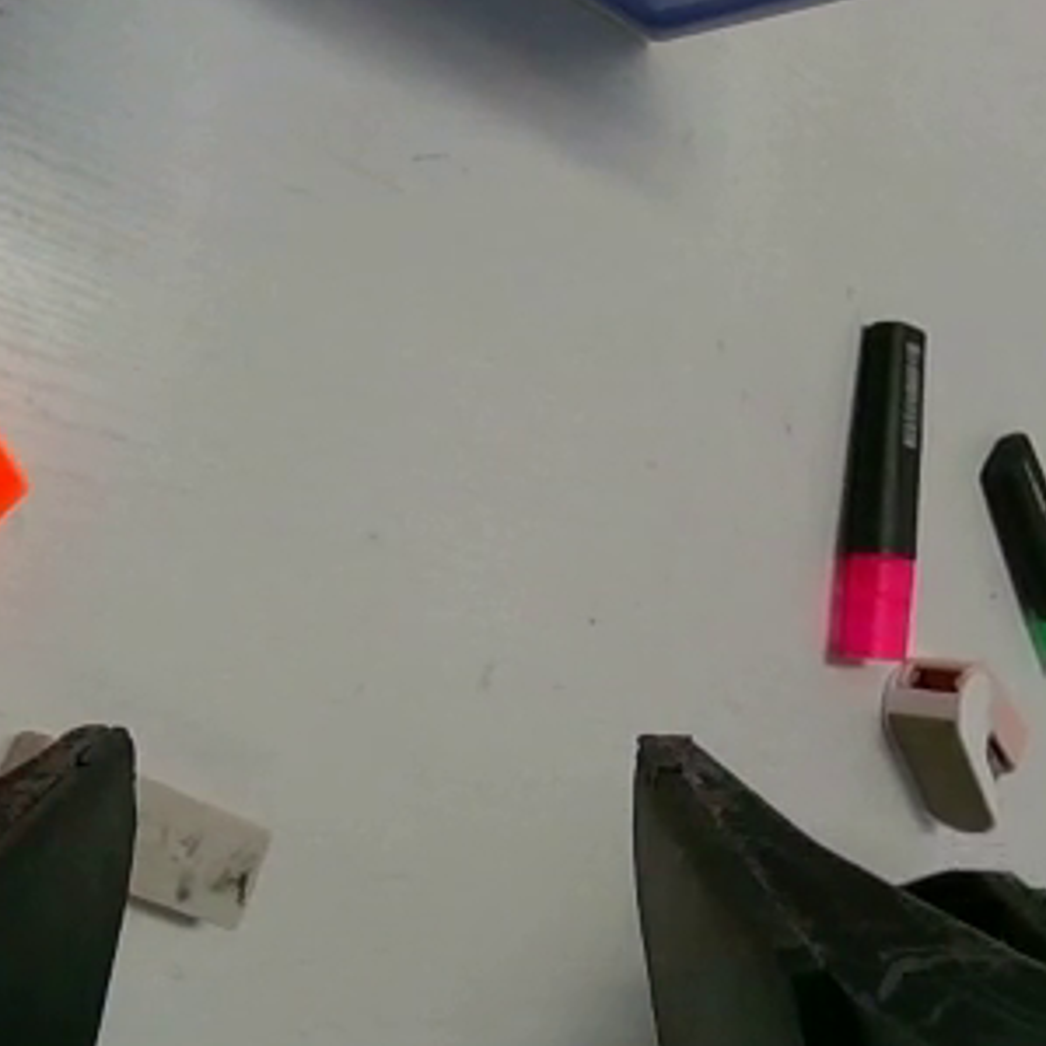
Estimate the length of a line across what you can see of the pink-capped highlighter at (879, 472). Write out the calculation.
Actual size ≈ 10.4 cm
Endpoints: (868, 658), (889, 322)
Size in the image = sqrt((889 - 868)^2 + (658 - 322)^2) = 337 px
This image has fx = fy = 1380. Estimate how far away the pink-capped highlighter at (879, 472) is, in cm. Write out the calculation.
Depth = focal length * actual size / size in the image = 1380 * 10.4 / 337 = 42.6 cm
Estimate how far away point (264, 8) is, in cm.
26.6
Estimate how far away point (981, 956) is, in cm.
8.7
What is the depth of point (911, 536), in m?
0.427
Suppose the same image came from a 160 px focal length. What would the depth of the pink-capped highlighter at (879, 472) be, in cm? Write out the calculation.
Depth = focal length * actual size / size in the image = 160 * 10.4 / 337 = 4.9 cm
